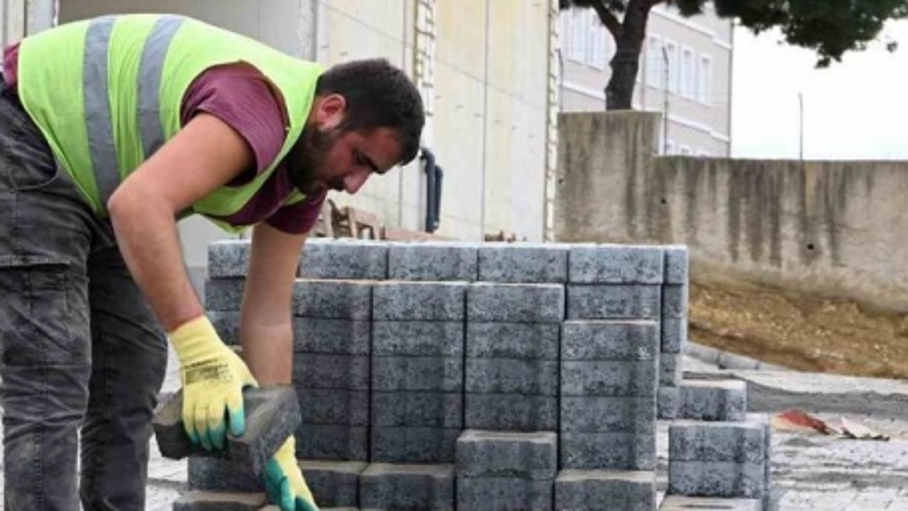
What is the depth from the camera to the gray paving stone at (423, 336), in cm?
510.5
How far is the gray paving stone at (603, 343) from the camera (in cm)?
491.8
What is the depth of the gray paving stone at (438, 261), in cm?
529.3
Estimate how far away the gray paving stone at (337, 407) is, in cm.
518.4
